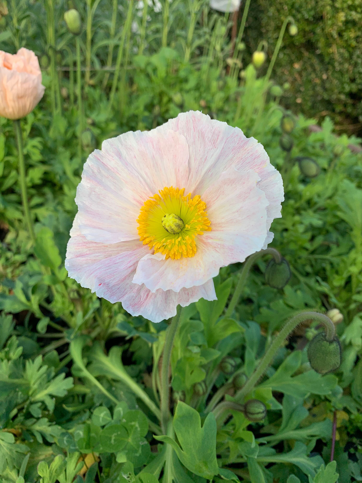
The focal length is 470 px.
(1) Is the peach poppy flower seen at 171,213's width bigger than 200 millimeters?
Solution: no
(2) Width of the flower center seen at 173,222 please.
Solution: 30 millimeters
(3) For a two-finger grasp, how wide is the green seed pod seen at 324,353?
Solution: 16 millimeters
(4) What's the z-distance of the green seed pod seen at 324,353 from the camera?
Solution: 223 millimeters
